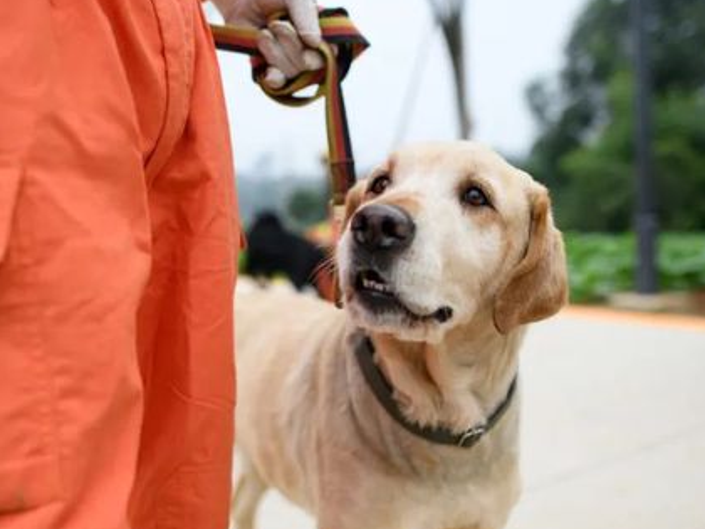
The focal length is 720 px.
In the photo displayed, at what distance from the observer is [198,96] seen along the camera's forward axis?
1191mm

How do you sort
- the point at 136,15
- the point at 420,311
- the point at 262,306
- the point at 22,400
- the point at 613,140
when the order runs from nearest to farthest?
1. the point at 22,400
2. the point at 136,15
3. the point at 420,311
4. the point at 262,306
5. the point at 613,140

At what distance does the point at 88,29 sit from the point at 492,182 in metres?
1.01

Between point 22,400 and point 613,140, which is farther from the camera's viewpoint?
point 613,140

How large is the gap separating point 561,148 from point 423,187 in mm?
43576

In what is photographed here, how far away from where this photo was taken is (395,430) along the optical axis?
5.35 feet

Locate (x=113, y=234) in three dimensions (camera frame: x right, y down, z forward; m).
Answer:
(-0.31, -0.04, 0.92)

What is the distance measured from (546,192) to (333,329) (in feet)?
2.21

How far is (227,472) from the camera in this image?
1222 mm

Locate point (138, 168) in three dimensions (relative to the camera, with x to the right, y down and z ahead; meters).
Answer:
(-0.29, -0.13, 0.99)

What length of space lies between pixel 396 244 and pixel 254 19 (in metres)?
0.62

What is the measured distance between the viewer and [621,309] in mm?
7395

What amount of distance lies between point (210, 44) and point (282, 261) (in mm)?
5622

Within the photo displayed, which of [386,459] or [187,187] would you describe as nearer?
[187,187]

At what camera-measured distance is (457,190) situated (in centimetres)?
172

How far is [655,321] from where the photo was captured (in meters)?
6.36

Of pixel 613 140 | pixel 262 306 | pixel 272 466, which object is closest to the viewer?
pixel 272 466

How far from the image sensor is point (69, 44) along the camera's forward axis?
927 mm

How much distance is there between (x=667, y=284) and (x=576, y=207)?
27.1 m

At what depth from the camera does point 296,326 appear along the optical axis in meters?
2.31

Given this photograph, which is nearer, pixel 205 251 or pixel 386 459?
pixel 205 251

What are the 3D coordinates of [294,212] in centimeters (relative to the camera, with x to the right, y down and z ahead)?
(-122, -108, 1524)

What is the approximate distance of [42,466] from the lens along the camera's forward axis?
0.79m
